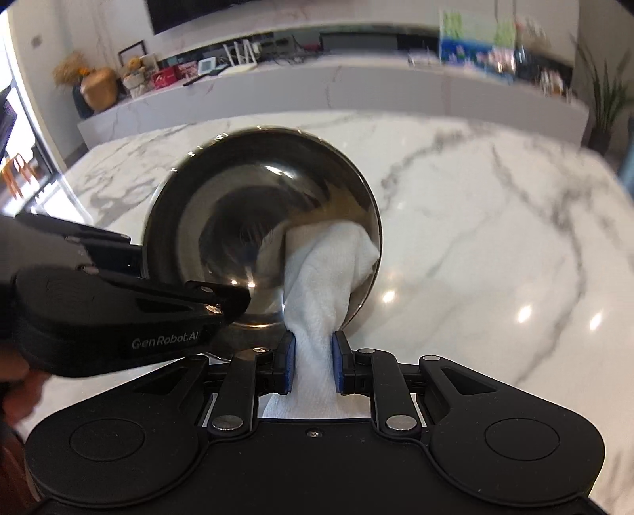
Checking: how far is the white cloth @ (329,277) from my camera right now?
About 5.5 inches.
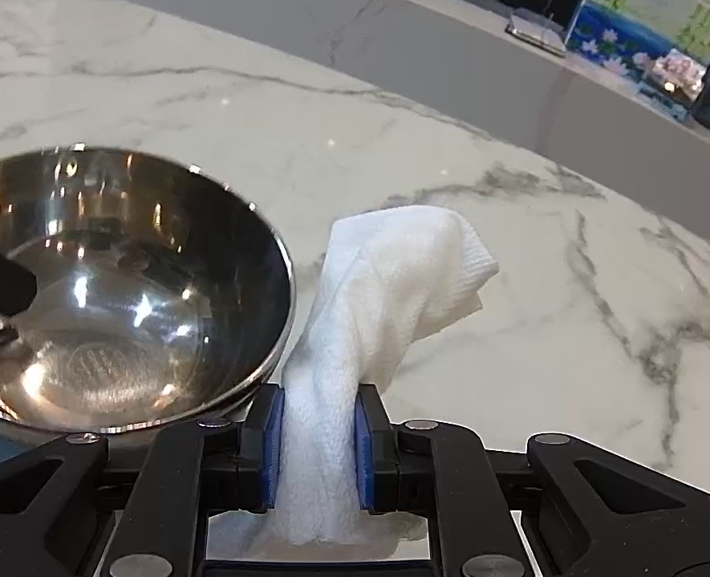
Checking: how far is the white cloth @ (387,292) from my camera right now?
About 6.0 inches.
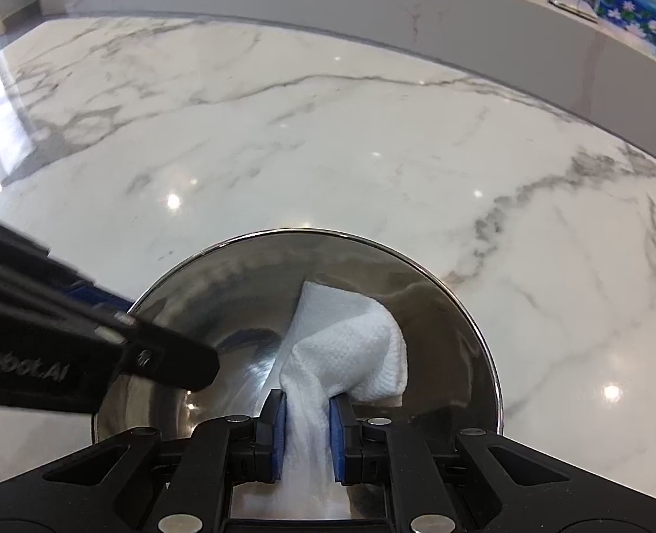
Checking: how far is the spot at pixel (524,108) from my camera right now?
About 14.3 inches.
